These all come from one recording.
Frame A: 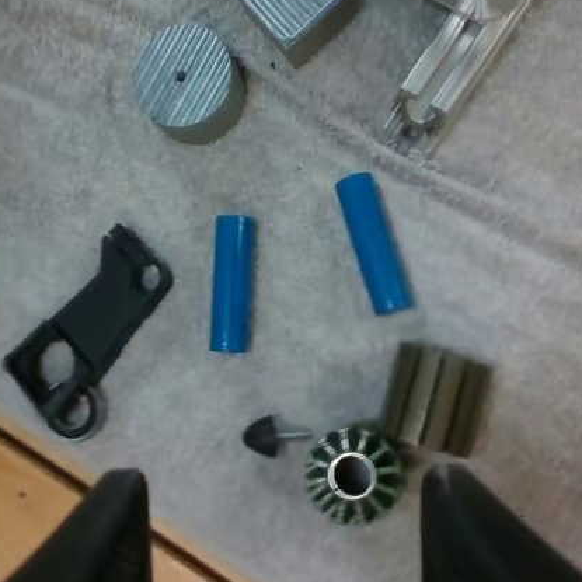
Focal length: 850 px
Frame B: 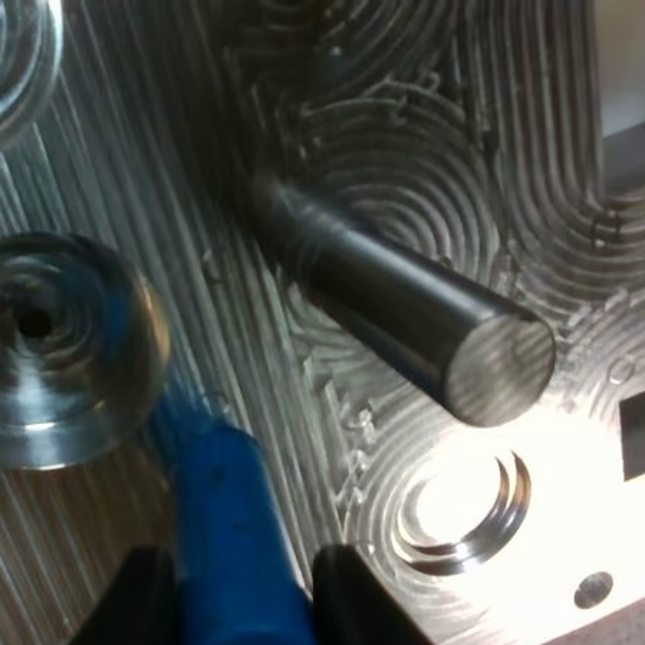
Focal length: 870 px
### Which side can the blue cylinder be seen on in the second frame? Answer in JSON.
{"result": "left"}

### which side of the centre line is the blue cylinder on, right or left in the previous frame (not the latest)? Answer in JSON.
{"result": "right"}

